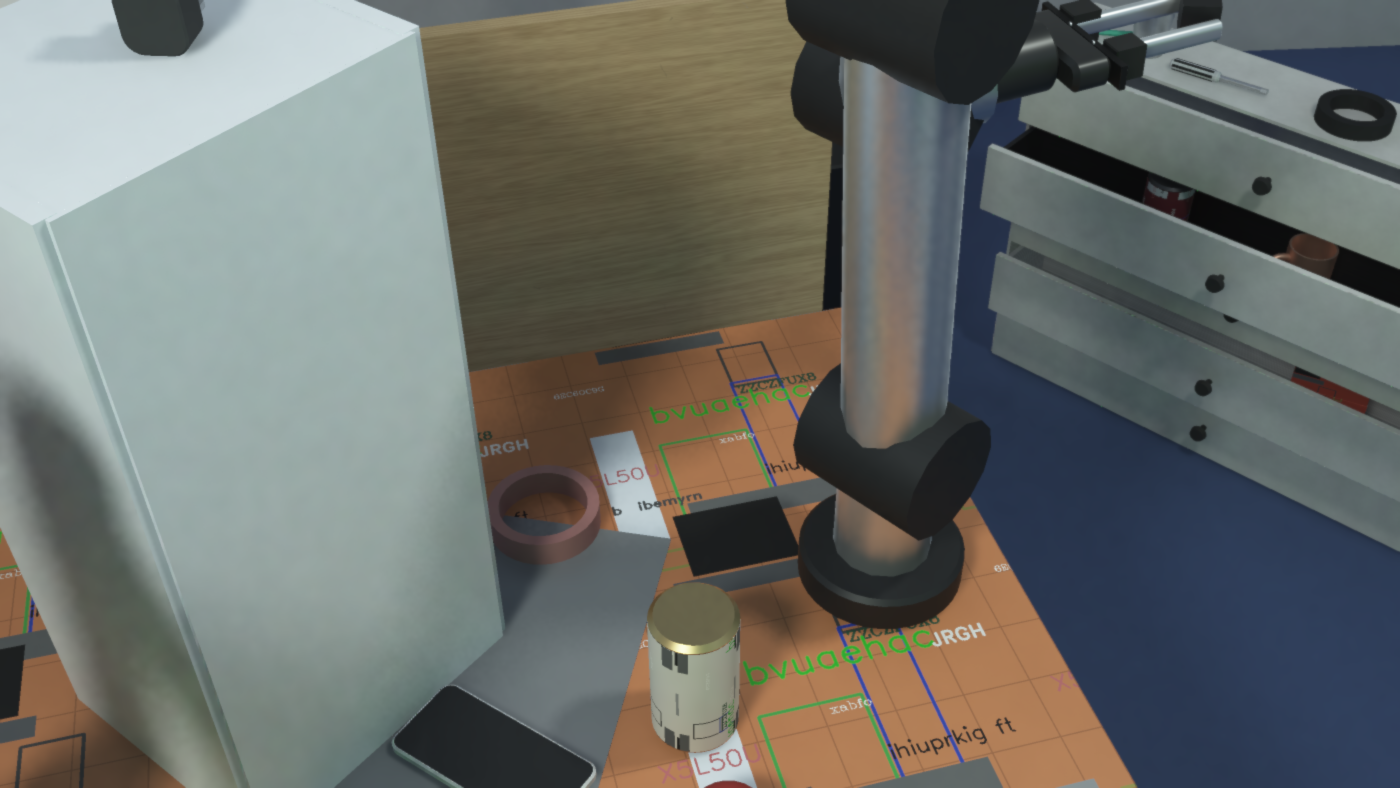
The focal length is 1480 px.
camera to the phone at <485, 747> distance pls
109.2cm

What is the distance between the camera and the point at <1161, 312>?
259.7cm

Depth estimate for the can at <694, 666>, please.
102.8cm

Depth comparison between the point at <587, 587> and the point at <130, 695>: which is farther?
the point at <587, 587>

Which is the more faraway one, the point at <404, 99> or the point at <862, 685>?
the point at <862, 685>

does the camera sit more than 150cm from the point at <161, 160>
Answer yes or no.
no

